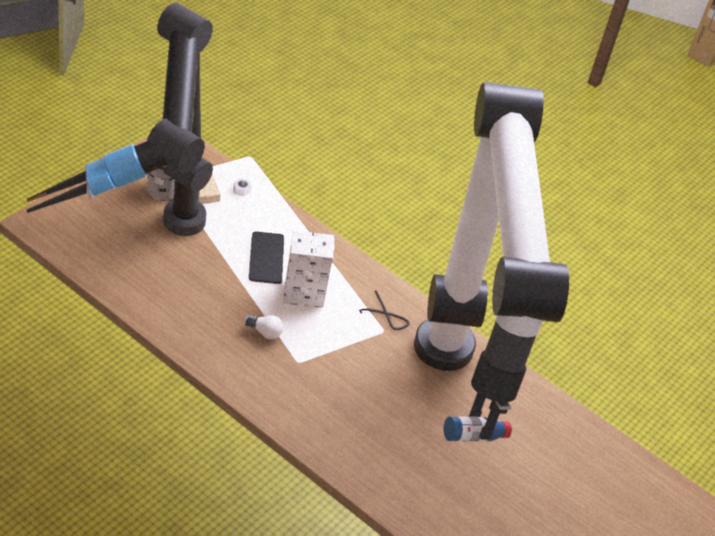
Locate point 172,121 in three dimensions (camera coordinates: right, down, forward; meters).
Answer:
(-0.341, -0.272, 2.459)

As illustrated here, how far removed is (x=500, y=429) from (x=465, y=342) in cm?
50.0

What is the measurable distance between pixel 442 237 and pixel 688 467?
104.2cm

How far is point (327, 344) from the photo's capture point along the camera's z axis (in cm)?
282.1

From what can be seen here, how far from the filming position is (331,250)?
279.6cm

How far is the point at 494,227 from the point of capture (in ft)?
8.484

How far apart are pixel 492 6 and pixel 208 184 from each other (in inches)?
92.49

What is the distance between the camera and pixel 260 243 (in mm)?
2991

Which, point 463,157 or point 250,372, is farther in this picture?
point 463,157

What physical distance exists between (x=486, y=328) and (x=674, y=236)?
817mm

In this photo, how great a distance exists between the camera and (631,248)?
13.957 ft

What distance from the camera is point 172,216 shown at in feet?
9.751

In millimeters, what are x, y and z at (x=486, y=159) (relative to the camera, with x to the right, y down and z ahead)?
(240, -201, 2469)

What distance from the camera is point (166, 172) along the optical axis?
2896mm

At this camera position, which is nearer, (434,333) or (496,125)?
(496,125)

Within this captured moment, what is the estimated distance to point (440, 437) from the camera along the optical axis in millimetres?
2691

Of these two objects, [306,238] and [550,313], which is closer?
[550,313]
